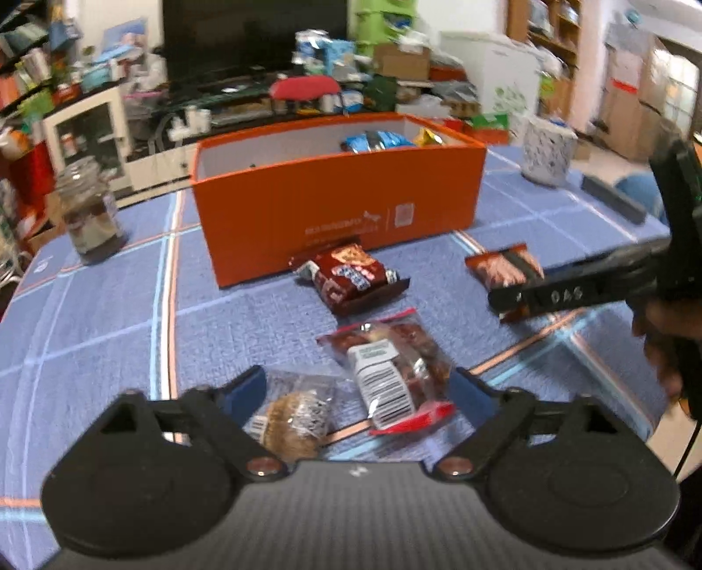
Question: What distance is the point at (229, 132) from the camera at?
Answer: approximately 128.6 cm

Question: How far is the point at (393, 65) from me, looking through this camera?
Answer: approximately 146.0 cm

Question: Please tell me the depth of the point at (469, 219) as seen from the camera.
Answer: approximately 35.7 cm

Question: Along the optical axis, what's the offset from the point at (558, 367) to the point at (608, 321)?
Answer: approximately 3.6 cm

Question: Depth estimate for the point at (113, 104), please.
Answer: approximately 101.0 cm

Question: Where along the depth axis is the point at (592, 198), counting from the camera?
Answer: approximately 49.3 cm

